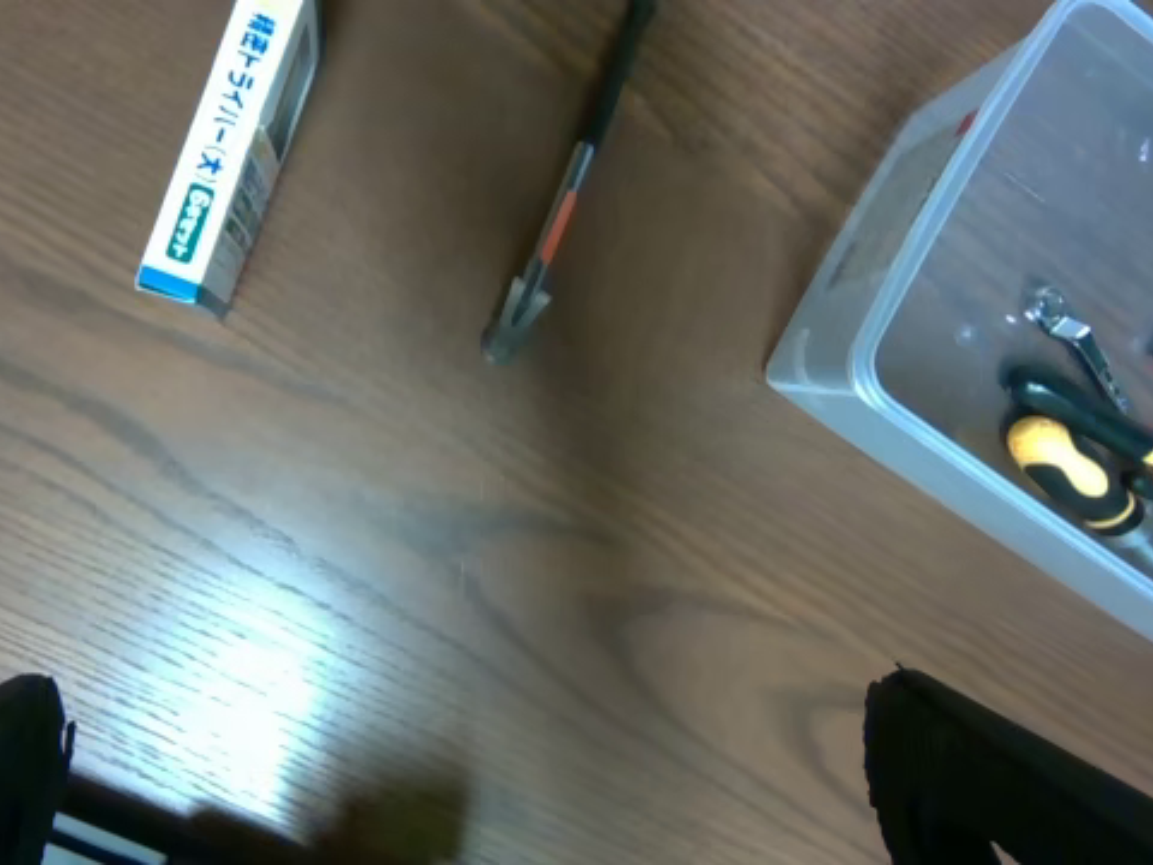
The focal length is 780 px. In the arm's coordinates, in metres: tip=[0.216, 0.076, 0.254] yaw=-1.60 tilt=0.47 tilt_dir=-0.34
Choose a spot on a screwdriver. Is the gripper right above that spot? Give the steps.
Screwdriver: at (1043, 392)
Going straight down, the gripper lands at: (394, 503)
Offset right in the image ≈ 0.323 m
Offset up in the image ≈ 0.056 m
Image right, in the arm's axes = (cos(yaw), sin(yaw)) = (cos(-1.60), sin(-1.60)) = (-0.029, -1.000)
Image up, in the arm's axes = (-sin(yaw), cos(yaw)) = (1.000, -0.029)
Move = offset right × image right + offset up × image up = 0.323 × (-0.029, -1.000) + 0.056 × (1.000, -0.029) = (0.047, -0.325) m
Goal = tip + move = (0.216, 0.076) + (0.047, -0.325) = (0.263, -0.249) m
Distance to move = √(0.047² + (-0.325)²) = 0.328 m
Lined up (within 0.02 m)? 0.328 ≥ 0.02, so no
